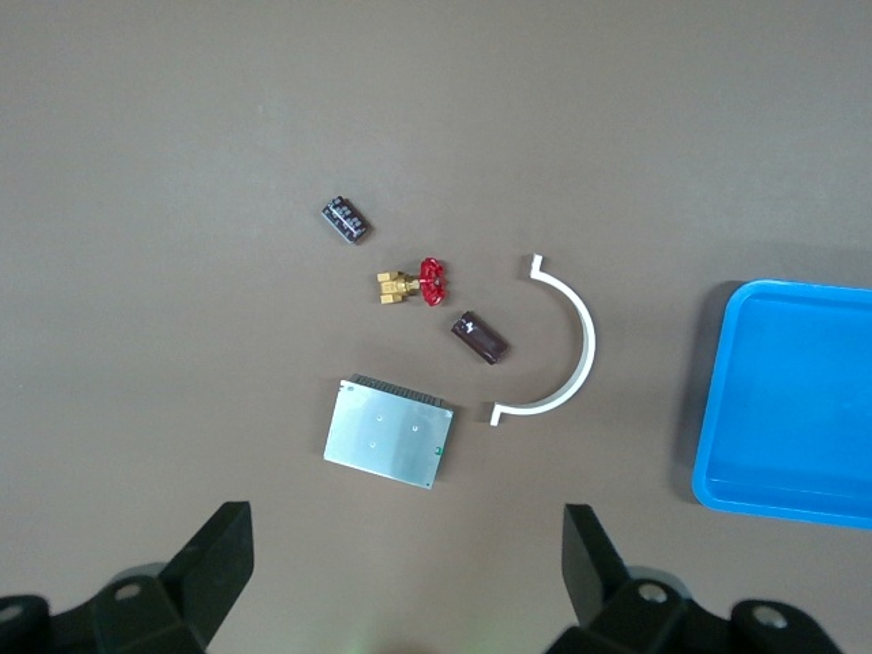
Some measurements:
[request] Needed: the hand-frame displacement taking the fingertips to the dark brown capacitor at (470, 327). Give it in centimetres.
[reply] It needs 4.3 cm right, 3.1 cm up and 42.6 cm forward.
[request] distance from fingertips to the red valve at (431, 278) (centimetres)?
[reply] Around 41.4 cm to the red valve at (431, 278).
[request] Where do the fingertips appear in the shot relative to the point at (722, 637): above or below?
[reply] The fingertips appear above the point at (722, 637) in the shot.
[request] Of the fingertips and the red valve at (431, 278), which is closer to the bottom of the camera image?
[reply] The fingertips are closer to the bottom edge than the red valve at (431, 278).
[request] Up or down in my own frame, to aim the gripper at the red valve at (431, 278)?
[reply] To aim directly at the red valve at (431, 278), the end effector must shift, in its own frame, up.
